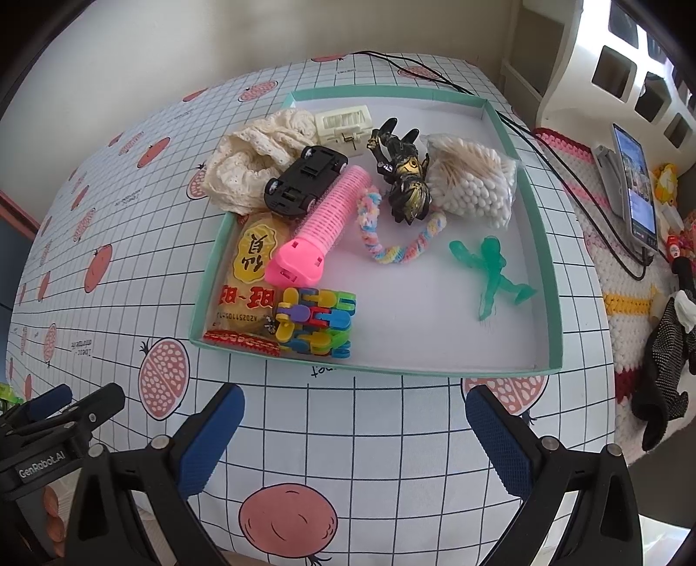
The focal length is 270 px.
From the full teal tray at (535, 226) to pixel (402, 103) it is 21 cm.
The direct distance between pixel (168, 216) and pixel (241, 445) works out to 24 cm.
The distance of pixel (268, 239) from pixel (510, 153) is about 22 cm.
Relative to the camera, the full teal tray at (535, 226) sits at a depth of 16 cm.
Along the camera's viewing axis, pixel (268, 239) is 17 cm out.
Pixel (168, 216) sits 23 cm from the camera.
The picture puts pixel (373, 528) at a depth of 13 cm.
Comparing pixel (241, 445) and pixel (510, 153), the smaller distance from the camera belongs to pixel (241, 445).
